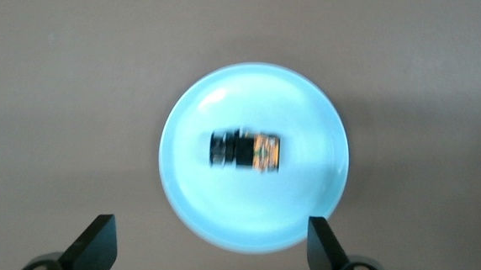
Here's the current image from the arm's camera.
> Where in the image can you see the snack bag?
no snack bag in view
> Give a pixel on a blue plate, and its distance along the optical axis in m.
column 213, row 209, 0.339 metres
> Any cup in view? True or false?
false
